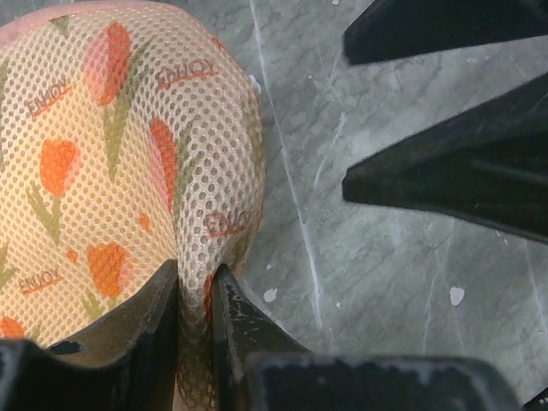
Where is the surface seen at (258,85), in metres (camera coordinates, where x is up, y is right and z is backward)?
(0.067, -0.010, -0.243)

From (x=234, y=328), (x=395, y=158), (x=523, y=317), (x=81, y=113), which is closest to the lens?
(x=234, y=328)

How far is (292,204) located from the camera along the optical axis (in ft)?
0.79

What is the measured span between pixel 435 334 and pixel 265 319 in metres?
0.19

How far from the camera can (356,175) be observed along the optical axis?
0.13m

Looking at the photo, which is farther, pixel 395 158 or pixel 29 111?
pixel 29 111

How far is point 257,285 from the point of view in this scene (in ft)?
0.76

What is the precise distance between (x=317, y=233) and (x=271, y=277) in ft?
0.12

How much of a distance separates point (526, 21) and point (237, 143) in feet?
0.36

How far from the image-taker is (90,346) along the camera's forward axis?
7.1 cm

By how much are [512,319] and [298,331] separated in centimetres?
12.4

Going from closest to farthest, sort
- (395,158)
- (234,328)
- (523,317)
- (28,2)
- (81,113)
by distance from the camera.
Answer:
(234,328), (395,158), (81,113), (28,2), (523,317)

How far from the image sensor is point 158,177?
0.450ft

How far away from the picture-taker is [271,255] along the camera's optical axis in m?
0.23

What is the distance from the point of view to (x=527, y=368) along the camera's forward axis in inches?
10.22

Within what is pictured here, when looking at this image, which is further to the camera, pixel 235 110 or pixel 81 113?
pixel 81 113

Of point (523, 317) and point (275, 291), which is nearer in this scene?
point (275, 291)

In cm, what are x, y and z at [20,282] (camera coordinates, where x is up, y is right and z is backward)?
(-3.1, -10.4, -16.2)

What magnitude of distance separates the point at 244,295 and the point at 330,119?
0.16 m

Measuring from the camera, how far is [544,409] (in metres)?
0.26

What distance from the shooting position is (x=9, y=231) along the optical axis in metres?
0.16

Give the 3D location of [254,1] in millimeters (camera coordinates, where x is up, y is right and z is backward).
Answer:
(116, -12, -248)

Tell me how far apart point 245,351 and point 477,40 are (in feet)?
0.48
